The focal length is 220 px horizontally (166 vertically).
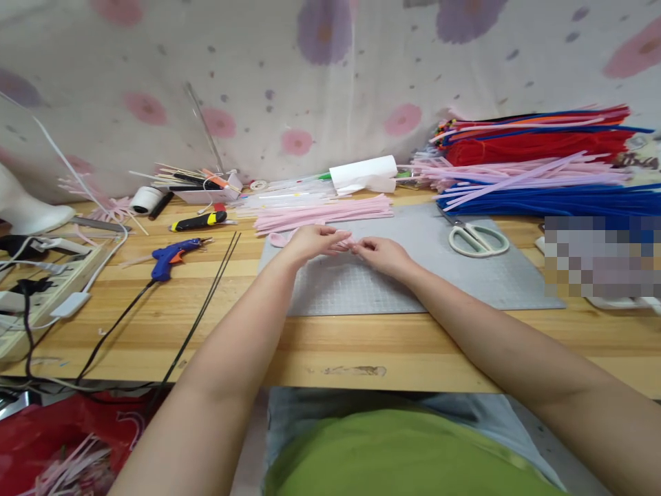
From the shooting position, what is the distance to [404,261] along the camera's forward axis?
30.6cm

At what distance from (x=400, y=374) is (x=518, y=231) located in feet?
1.245

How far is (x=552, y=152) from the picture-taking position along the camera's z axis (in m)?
0.444

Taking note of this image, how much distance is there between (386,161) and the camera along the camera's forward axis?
50.6cm

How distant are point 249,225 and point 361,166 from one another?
0.319 metres

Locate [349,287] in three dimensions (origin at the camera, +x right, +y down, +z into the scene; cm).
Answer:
(3.0, 8.7, 36.3)

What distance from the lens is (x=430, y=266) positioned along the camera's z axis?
38.6 centimetres

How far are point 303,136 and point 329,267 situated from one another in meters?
0.403

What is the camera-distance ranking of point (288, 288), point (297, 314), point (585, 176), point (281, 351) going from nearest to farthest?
point (288, 288) → point (281, 351) → point (297, 314) → point (585, 176)

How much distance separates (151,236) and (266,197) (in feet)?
1.040

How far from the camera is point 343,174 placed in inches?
20.75

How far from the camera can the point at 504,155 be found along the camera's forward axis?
1.469 feet

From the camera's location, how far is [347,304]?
342 millimetres

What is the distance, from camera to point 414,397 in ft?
1.103

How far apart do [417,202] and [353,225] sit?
0.170 meters

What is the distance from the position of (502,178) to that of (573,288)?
271mm

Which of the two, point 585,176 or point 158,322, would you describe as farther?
point 585,176

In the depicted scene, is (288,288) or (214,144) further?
(214,144)

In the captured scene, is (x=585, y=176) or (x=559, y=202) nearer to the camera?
(x=559, y=202)

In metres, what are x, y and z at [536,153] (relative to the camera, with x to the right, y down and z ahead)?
(0.390, -0.239, 0.444)

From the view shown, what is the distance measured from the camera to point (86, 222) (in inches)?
22.50

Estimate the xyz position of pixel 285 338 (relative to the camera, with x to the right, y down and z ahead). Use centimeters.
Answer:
(-6.7, 17.6, 31.6)

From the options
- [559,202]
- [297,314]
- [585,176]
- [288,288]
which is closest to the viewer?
[288,288]
